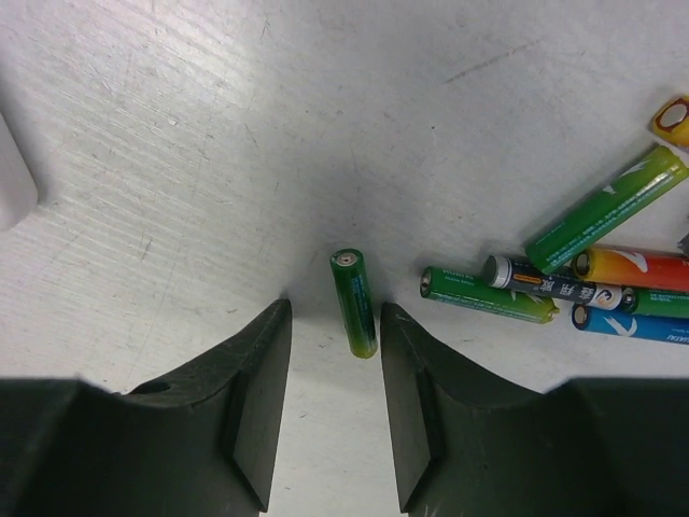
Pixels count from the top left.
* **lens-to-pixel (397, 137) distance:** 10.8 centimeters
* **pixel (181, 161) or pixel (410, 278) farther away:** pixel (410, 278)
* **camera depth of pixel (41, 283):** 14.5 centimeters
